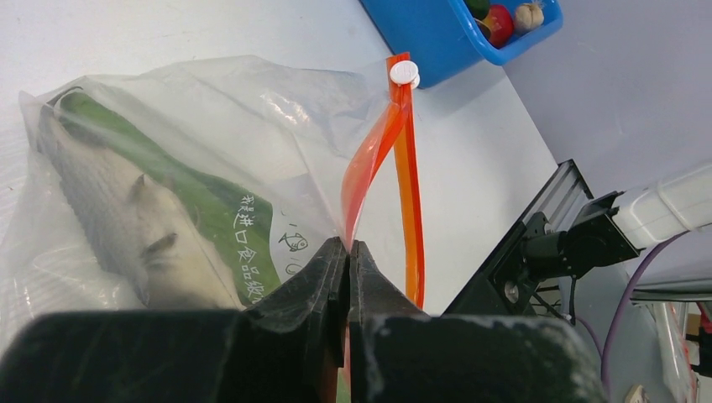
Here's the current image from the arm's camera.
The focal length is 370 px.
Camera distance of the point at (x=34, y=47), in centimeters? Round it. 27 centimeters
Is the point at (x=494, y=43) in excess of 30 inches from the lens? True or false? False
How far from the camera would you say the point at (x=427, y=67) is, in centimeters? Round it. 47 centimeters
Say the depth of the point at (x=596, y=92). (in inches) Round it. 26 inches
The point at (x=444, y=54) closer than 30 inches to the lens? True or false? True
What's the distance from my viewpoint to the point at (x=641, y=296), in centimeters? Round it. 72 centimeters
